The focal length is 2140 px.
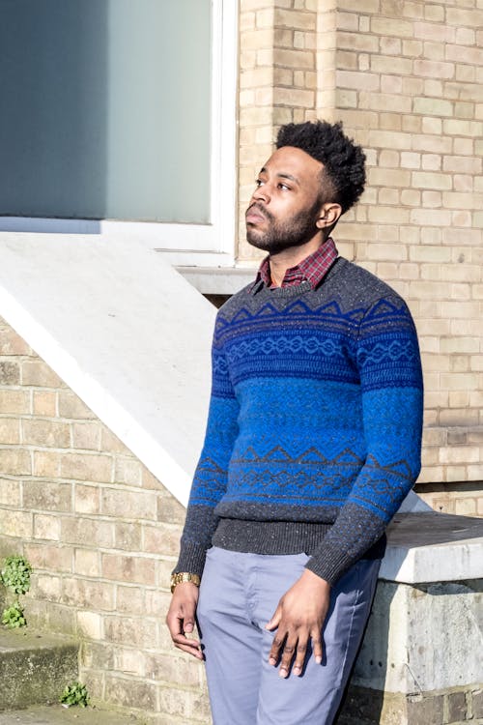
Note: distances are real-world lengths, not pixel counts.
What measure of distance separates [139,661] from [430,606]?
1648 mm

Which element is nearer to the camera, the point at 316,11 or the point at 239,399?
the point at 239,399

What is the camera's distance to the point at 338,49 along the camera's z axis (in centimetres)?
1179

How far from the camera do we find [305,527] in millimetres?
5053

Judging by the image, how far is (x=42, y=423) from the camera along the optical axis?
26.8 ft

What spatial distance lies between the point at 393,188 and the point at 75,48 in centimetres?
199

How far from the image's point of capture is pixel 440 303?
490 inches

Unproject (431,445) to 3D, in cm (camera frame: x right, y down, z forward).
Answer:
(109, 47, 1224)

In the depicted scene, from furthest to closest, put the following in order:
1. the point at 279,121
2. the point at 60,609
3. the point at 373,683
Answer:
1. the point at 279,121
2. the point at 60,609
3. the point at 373,683

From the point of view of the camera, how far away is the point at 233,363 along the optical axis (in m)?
5.33

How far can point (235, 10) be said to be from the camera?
39.4 ft

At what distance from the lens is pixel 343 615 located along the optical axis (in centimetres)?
505

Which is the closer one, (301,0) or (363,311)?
(363,311)

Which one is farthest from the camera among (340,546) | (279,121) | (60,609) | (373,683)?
(279,121)

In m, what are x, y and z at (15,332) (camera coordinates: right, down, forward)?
(-0.89, -0.12, 8.43)

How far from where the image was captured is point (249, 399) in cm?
524

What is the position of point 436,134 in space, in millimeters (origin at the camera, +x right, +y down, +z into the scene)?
(1127, -1317, 12391)

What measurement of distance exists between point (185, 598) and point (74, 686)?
2.56 metres

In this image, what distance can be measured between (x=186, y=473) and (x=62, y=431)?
3.30 feet

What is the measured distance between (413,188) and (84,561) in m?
4.95

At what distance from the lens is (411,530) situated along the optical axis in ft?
21.9

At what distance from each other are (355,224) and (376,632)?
586 cm
